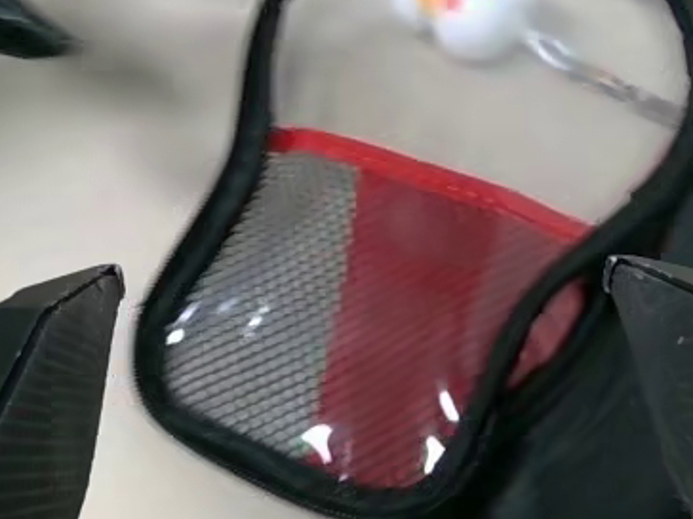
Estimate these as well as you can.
In this picture, how far from the camera is the surface at [355, 445]? 232 millimetres
depth of the surface at [436, 82] 317 millimetres
Tell me the distance between the camera and the surface at [598, 65]. 315 millimetres
